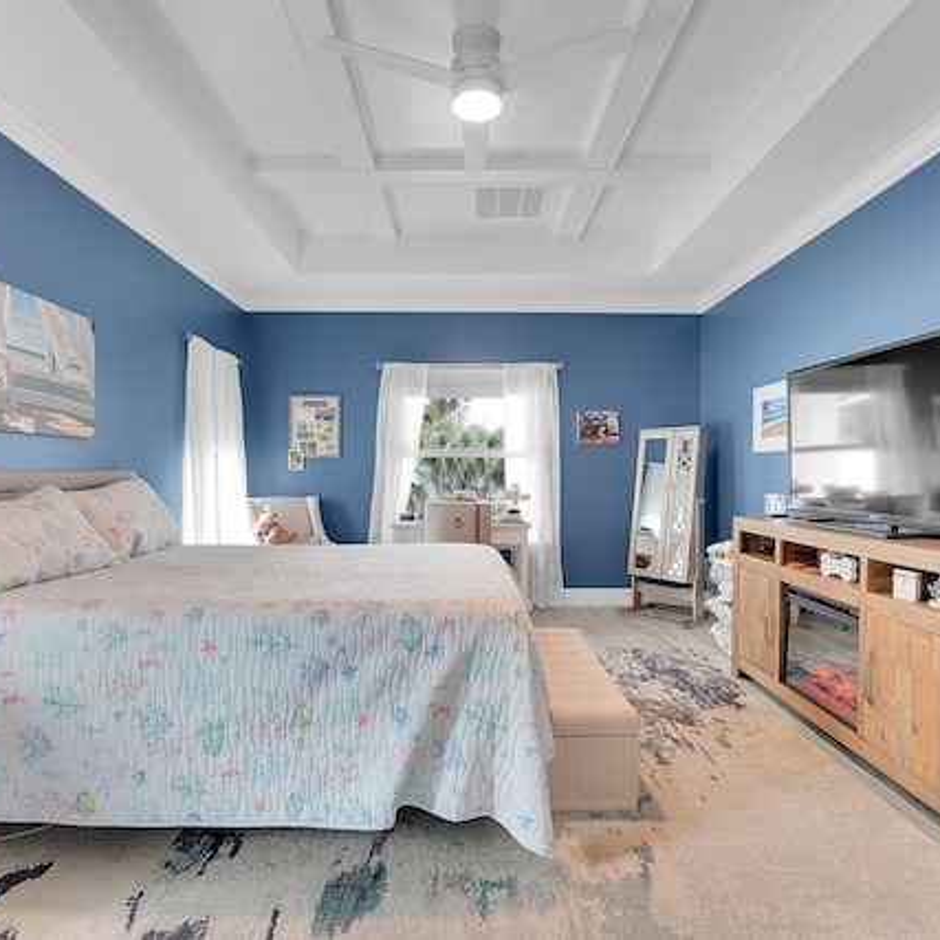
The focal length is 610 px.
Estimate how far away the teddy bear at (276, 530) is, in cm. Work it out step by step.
Opposite edges: (260, 509), (292, 542)
Actual span ≈ 33.4 cm
Apparent span = √((292 - 260)² + (542 - 509)²) = 46 px
Distance = focal length · actual span / apparent span = 610 · 33.4 / 46 = 442.9 cm
